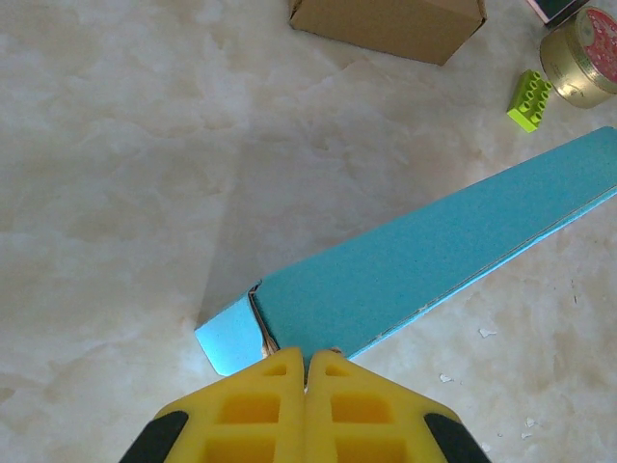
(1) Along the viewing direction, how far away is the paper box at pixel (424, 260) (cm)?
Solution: 12.1
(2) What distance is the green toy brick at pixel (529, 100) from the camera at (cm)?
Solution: 36.1
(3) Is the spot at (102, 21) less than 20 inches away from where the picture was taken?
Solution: Yep.
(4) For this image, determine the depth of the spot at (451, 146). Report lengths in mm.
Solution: 323
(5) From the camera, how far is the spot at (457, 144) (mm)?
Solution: 326
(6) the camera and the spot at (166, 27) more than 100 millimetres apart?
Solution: Yep.
